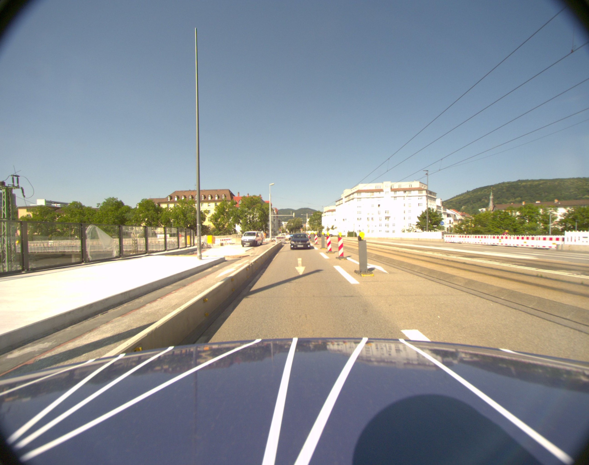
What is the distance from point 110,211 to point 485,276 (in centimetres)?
10357

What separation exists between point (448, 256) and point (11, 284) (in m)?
17.7

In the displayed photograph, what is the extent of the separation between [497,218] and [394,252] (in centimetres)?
7422

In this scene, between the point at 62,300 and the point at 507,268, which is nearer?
the point at 62,300

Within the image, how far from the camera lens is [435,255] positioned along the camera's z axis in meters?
11.4

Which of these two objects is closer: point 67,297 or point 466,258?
point 67,297

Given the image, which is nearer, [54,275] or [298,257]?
[54,275]

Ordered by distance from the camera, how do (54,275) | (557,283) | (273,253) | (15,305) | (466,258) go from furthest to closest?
(273,253)
(466,258)
(54,275)
(557,283)
(15,305)

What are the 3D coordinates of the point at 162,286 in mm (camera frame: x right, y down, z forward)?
(-4260, 1663, 6598)

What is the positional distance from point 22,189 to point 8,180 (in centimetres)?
129

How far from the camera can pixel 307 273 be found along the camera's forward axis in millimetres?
8191

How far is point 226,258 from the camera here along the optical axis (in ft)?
47.6

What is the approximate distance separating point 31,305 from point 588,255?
85.0 feet

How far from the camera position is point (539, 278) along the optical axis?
6.04m

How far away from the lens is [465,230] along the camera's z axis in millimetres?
68809

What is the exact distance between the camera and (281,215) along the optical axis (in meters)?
44.3

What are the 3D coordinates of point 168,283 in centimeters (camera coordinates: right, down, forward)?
(-428, 163, 697)

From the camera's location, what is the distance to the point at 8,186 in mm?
15023

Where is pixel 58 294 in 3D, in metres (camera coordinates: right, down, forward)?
(-6.10, 1.54, 5.32)

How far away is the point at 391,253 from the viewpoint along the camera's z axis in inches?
518

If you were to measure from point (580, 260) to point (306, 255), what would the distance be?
48.1ft

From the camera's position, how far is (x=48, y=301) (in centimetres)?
482

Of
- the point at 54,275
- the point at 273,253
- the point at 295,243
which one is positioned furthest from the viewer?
the point at 295,243
